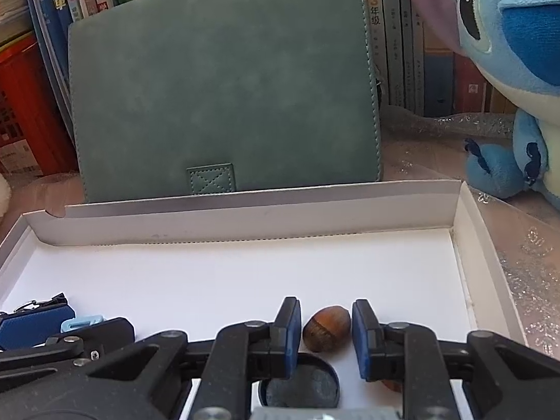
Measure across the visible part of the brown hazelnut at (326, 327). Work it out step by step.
Physical size ≈ 2.0 cm
Opposite edges: (326, 307), (326, 352)
Size in pixels = 352 - 307 = 45 px
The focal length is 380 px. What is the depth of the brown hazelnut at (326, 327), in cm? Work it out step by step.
Depth = focal length × physical size / size in pixels = 380 × 2.0 / 45 = 16.9 cm
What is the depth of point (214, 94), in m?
0.218
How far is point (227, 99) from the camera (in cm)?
21.9
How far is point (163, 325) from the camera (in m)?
0.179
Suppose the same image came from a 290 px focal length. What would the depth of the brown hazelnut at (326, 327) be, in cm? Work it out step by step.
Depth = focal length × physical size / size in pixels = 290 × 2.0 / 45 = 12.9 cm
